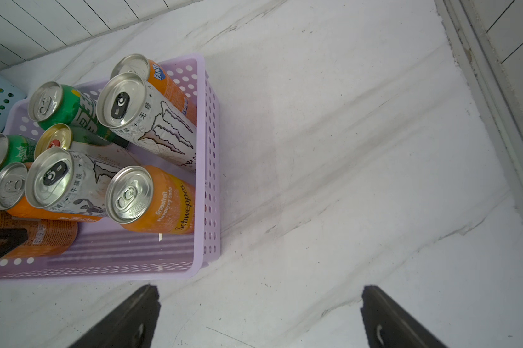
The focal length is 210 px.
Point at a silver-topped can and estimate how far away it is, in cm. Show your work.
Position in the image: (139, 114)
Edge pixels: (139, 145), (167, 99)
Apparent size = sqrt((167 - 139)^2 + (145 - 99)^2) = 54 px
Real size ≈ 5.2 cm
Distance from the camera = focal length * real size / apparent size = 210 * 5.2 / 54 = 20.2 cm
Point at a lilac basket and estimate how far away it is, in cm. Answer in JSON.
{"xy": [109, 253], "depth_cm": 32.4}
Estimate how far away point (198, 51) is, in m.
0.392
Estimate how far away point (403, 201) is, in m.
0.254
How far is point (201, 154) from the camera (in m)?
0.240
